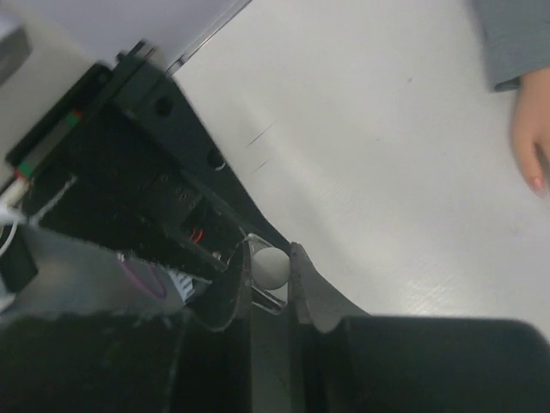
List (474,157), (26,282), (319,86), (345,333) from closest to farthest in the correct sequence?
(345,333), (474,157), (319,86), (26,282)

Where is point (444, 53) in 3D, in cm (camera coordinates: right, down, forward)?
(21.9, -20.3, 43.0)

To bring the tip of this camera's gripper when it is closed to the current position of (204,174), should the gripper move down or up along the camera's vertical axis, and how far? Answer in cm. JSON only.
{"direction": "up", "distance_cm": 3.3}

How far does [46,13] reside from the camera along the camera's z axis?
472 millimetres

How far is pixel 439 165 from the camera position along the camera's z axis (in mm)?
409

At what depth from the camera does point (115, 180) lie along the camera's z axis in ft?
0.450

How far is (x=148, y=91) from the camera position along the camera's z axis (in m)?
0.115

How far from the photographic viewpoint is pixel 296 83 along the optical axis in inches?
19.48

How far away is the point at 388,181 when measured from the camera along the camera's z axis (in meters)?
0.426

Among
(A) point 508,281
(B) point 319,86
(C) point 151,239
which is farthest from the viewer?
(B) point 319,86

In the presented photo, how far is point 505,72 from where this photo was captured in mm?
372

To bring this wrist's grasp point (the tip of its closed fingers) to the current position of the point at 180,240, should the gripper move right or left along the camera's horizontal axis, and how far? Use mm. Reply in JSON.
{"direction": "left", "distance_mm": 40}

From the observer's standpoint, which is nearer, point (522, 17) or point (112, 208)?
point (112, 208)

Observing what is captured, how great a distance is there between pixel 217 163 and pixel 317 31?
44.0 centimetres

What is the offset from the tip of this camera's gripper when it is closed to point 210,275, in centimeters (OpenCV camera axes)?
(-2.9, 1.3, 0.7)

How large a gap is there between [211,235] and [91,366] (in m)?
0.149

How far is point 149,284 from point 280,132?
0.302 m

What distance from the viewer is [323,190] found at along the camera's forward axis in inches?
17.79

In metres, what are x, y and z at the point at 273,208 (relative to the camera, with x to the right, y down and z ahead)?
(-0.003, -0.003, 0.471)

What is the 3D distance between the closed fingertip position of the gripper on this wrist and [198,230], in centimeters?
5.1

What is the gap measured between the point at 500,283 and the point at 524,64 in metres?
0.240

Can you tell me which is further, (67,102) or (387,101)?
(387,101)

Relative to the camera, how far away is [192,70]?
1.863 feet

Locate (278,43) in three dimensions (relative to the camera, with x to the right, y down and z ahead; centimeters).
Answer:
(0.4, -26.0, 51.9)

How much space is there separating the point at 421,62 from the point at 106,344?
0.502 m

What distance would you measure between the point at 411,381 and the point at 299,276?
0.236 ft
